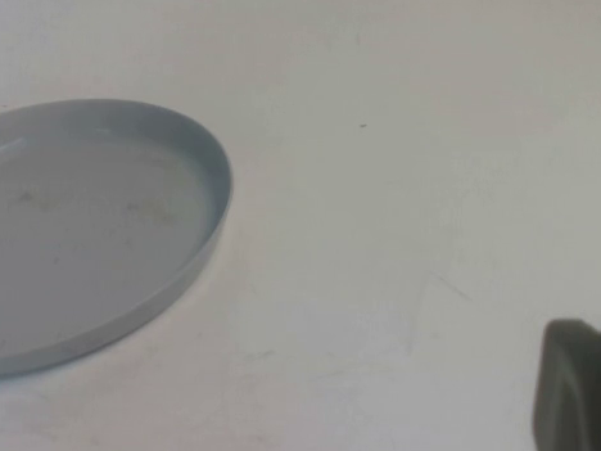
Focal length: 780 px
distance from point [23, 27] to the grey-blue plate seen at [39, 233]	24 cm
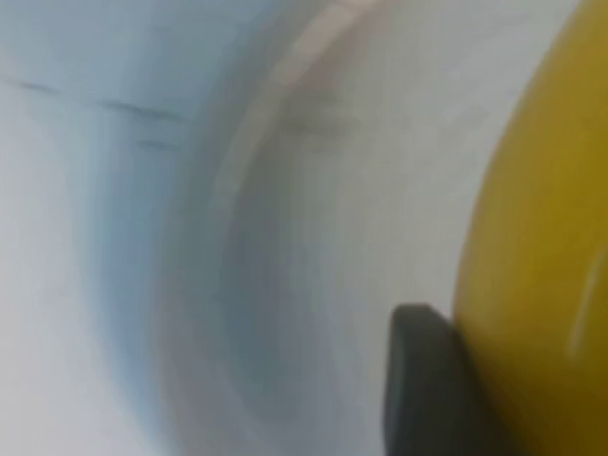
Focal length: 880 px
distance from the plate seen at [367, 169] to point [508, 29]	4 cm
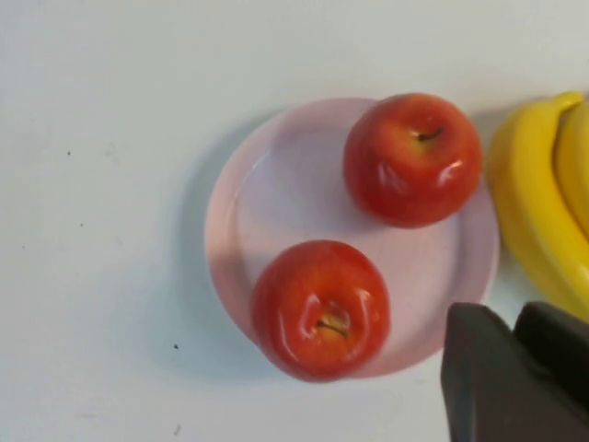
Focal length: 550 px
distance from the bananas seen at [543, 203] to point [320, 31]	20 cm
